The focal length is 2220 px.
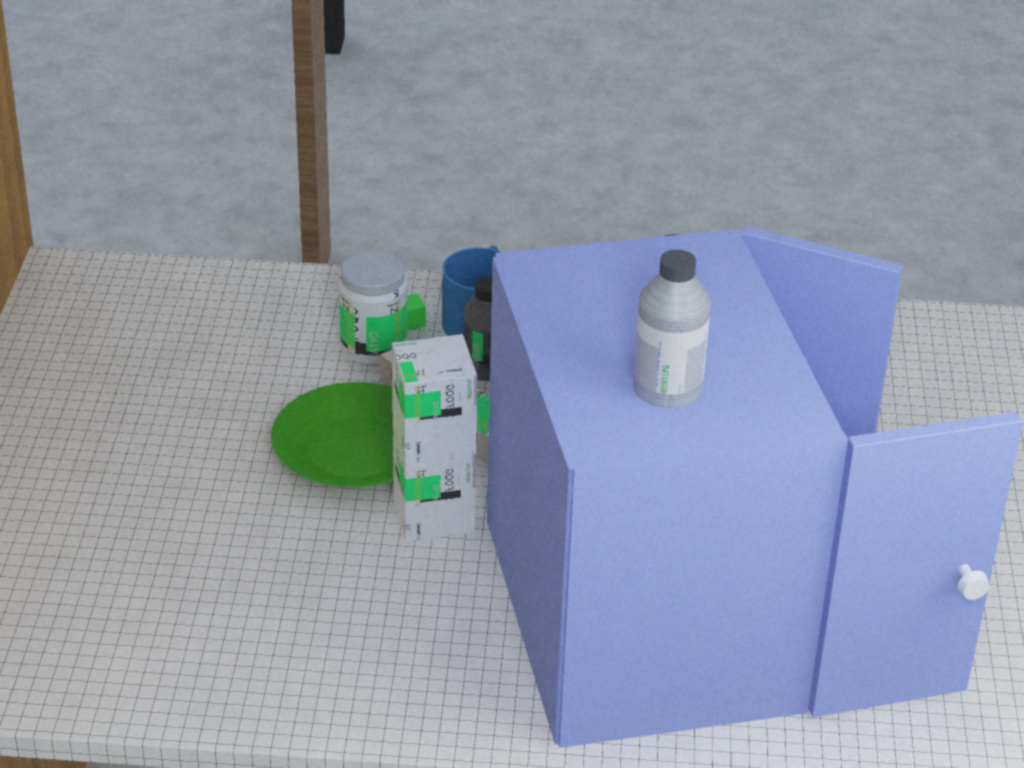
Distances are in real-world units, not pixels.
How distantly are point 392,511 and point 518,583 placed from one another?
0.210 m

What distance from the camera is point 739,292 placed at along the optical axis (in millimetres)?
2037

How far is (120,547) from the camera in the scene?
7.314 feet

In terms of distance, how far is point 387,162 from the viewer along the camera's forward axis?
4386 millimetres

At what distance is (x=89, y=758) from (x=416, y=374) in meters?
0.470

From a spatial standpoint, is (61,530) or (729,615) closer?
(729,615)

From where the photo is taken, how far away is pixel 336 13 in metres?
4.656

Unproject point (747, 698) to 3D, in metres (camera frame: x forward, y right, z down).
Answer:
(2.041, 0.216, 0.289)

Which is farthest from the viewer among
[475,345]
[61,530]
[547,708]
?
[475,345]

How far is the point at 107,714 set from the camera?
2.048 metres

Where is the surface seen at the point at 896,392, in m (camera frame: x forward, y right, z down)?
(2.461, 0.426, 0.009)

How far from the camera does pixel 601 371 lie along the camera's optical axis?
1.937 metres

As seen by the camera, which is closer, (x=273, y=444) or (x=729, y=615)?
(x=729, y=615)

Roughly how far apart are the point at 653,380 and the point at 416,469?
15.06 inches

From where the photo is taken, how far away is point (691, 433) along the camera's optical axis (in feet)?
6.142

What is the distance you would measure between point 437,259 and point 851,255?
6.848ft

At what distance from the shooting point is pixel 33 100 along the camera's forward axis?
14.900 feet
